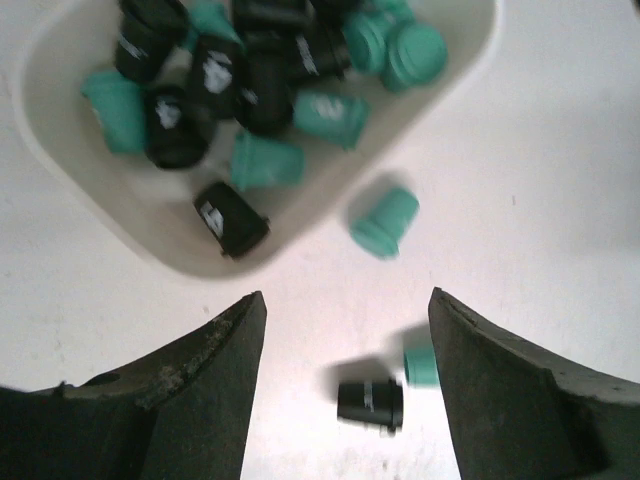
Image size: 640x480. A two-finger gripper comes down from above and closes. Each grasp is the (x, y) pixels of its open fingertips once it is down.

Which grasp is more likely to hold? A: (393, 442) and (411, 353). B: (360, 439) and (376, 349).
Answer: B

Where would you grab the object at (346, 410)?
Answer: [[358, 427], [367, 361]]

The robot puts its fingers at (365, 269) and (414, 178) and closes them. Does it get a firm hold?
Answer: Yes

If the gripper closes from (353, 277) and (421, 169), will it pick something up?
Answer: Yes

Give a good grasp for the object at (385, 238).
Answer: [[351, 263], [418, 180]]

